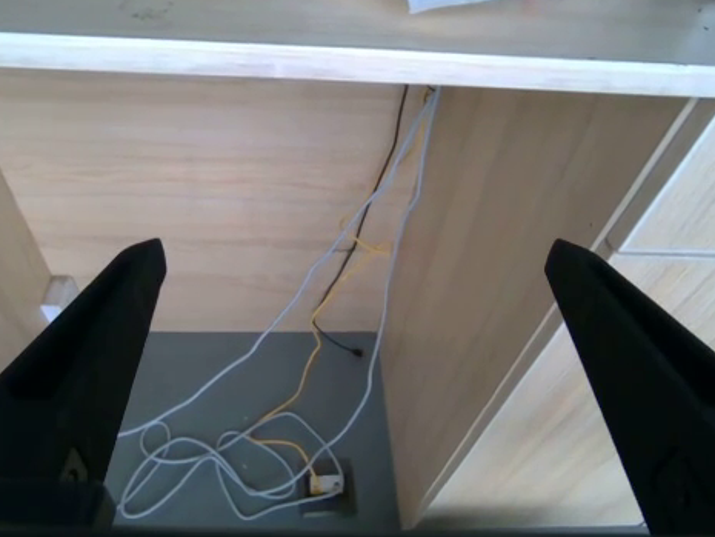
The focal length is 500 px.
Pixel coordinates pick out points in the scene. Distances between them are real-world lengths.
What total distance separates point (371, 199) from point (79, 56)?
2.472ft

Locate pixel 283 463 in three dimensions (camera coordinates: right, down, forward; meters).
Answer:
(-0.154, 0.413, 1.074)

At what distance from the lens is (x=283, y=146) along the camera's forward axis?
2.897ft

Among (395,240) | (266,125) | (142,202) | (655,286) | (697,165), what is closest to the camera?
(697,165)

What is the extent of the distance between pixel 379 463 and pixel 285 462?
0.200 metres

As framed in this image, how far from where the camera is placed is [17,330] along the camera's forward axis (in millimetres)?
923

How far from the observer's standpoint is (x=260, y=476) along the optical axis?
105.7 cm

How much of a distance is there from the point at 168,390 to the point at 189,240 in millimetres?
368

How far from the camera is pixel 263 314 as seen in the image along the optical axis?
1215 mm

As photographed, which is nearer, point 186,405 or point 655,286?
point 655,286

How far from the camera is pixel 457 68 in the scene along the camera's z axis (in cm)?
25.7

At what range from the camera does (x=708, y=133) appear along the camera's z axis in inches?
12.29

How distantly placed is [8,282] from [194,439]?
0.485 m

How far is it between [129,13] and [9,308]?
847 mm

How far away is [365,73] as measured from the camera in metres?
0.254

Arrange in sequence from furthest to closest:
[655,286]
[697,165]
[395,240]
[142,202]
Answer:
[395,240] > [142,202] > [655,286] > [697,165]

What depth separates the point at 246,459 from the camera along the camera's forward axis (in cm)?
107.4

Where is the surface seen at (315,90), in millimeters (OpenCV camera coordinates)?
(-65, -283, 820)

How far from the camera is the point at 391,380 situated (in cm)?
111.4

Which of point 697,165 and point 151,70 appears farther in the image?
point 697,165

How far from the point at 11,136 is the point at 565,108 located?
0.844 meters

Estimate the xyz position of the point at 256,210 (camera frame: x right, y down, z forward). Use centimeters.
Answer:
(-19.3, -11.1, 98.0)

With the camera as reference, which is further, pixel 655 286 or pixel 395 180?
pixel 395 180
